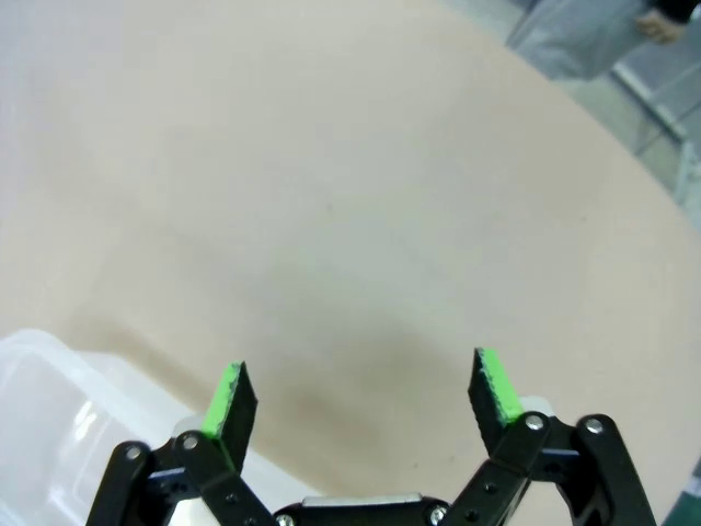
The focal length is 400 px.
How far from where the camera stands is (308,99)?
0.261 metres

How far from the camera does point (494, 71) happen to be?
279 mm

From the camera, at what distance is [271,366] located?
0.245m

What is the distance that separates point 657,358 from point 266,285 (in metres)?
0.336

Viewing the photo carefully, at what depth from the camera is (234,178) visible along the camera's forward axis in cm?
25.2

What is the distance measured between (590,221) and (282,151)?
24.2cm

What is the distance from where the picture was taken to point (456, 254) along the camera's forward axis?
10.32 inches

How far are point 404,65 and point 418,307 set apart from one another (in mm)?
180

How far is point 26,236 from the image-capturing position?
0.233m

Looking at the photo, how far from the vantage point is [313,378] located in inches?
9.73

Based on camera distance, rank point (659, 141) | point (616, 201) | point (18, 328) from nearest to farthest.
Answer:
point (18, 328), point (616, 201), point (659, 141)

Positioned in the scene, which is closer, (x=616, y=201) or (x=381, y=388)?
(x=381, y=388)

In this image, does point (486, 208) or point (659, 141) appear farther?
point (659, 141)

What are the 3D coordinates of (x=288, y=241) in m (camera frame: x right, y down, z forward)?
(-0.040, -0.019, 0.252)

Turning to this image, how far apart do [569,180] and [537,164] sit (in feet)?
0.104

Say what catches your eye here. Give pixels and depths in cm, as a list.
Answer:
- basket [44, 384]: 22.7 cm

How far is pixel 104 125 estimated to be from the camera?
0.245 meters

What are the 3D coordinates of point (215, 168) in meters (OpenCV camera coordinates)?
(-0.091, -0.069, 0.251)
